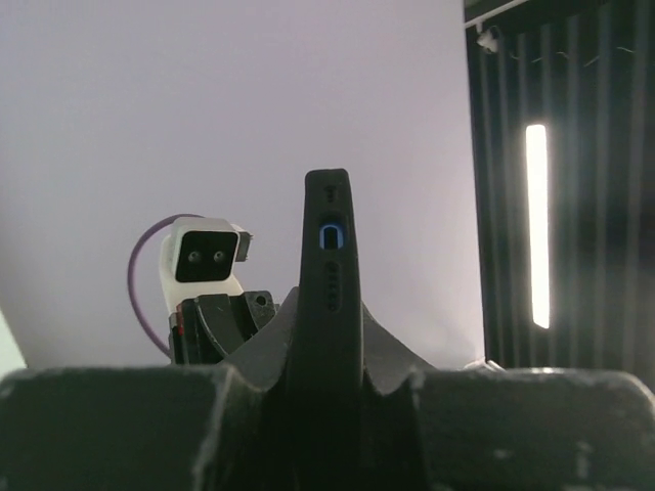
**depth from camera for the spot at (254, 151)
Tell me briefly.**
I'd estimate 75.0 cm.

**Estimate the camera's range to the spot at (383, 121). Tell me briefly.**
Maybe 81.7 cm.

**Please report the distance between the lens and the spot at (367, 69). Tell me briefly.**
About 78.3 cm from the camera.

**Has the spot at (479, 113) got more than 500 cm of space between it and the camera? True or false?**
false

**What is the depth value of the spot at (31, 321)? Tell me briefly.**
Maybe 69.4 cm.

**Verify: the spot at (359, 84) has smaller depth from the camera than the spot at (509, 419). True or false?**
false

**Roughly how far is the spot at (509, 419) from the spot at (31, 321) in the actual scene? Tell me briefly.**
Best guess: 86.3 cm.

